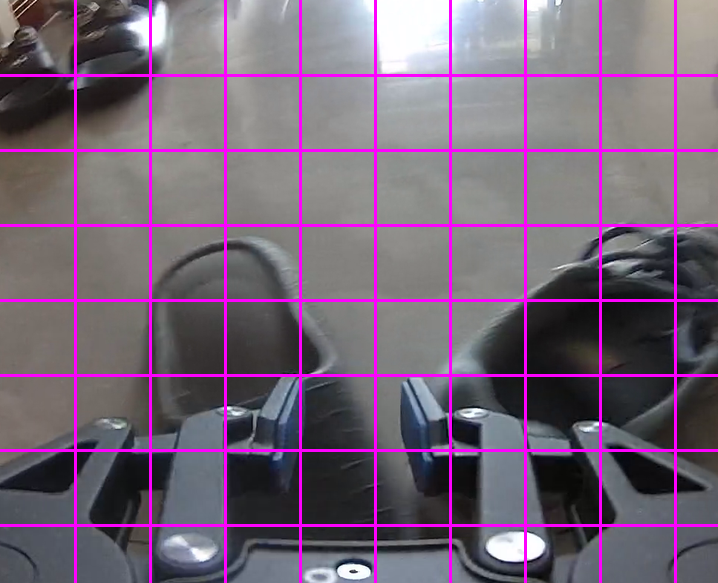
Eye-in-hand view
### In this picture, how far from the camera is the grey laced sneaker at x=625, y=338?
218 mm

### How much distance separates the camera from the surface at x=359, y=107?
403 mm

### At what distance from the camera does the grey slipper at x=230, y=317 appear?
290 mm

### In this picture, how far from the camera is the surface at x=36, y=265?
352 mm

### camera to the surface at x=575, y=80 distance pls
390 mm

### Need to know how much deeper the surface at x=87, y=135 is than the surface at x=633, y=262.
229 mm

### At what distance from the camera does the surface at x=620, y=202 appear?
303 mm

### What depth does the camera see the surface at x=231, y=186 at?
368 mm

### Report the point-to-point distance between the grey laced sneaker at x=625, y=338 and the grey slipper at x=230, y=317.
198 mm

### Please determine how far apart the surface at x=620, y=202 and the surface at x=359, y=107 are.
206 mm

